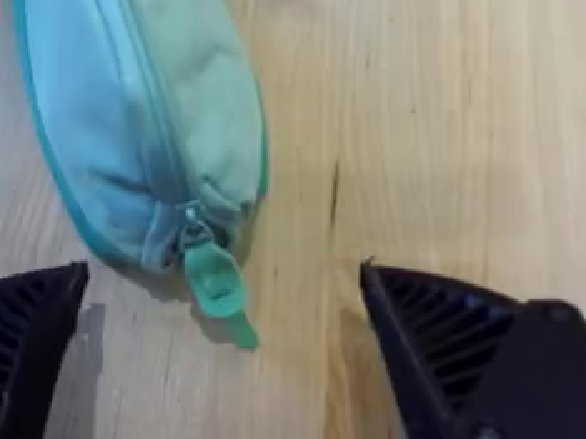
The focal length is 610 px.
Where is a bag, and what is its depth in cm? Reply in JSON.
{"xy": [142, 90], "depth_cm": 17.7}
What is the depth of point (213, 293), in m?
0.211
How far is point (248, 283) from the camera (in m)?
0.248
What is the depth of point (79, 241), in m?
0.250
